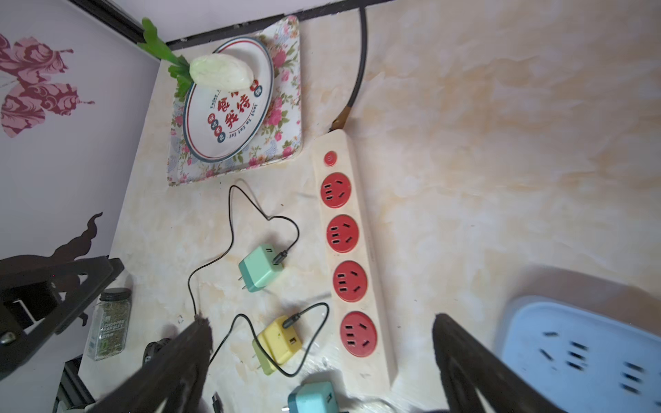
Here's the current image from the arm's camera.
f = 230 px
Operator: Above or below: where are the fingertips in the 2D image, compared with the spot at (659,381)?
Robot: The fingertips appear above the spot at (659,381) in the 2D image.
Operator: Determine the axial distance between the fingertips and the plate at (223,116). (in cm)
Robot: Around 34.9 cm to go.
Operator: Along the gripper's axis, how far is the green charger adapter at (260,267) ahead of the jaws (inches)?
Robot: About 6.4 in along the axis.
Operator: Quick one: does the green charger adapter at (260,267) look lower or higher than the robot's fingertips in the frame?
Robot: The green charger adapter at (260,267) is higher in the frame.
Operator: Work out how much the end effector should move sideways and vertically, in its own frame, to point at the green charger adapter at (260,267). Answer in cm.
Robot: Move 8.0 cm left and 11.6 cm down.
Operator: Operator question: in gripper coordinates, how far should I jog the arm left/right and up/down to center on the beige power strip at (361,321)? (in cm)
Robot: Move 3.7 cm right and 11.1 cm down.
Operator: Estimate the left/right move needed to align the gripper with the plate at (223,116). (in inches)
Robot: Looks like 6.7 in left.
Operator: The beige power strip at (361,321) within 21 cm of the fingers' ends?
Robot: Yes.
